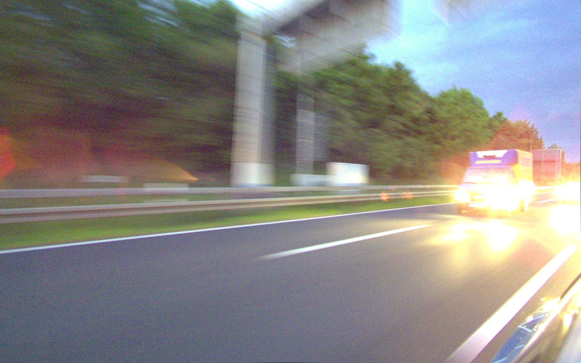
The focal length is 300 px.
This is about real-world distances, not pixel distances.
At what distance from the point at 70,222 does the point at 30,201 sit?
7.20 feet

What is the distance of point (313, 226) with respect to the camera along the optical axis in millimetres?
9445

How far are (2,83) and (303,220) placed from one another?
35.5 feet

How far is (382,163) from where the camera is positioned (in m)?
24.8

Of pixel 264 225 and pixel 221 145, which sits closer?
pixel 264 225

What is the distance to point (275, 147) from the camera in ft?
66.6

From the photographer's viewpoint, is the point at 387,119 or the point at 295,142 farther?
the point at 387,119

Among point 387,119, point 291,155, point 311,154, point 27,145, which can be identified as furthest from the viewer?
point 387,119

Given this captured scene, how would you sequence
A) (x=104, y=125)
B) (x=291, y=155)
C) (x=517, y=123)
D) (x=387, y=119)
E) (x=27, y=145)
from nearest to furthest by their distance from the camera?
1. (x=27, y=145)
2. (x=104, y=125)
3. (x=291, y=155)
4. (x=387, y=119)
5. (x=517, y=123)

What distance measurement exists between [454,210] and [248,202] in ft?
34.7

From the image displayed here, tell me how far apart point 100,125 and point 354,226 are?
1143 cm

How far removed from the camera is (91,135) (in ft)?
41.0

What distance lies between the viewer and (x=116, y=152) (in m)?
13.8

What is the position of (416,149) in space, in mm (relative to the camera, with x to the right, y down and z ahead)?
(12528, -2614, 28977)

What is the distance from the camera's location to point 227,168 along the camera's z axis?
16.5 meters

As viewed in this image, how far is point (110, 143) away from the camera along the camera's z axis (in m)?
13.3

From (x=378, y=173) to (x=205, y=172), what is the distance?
47.8 feet

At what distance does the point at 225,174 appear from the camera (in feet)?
52.4

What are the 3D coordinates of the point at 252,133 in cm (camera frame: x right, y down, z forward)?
(-146, -184, 1278)

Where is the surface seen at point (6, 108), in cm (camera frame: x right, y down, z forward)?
(-963, -230, 1031)

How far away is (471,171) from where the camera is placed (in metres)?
14.6

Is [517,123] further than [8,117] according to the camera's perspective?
Yes

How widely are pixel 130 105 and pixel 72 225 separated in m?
6.31
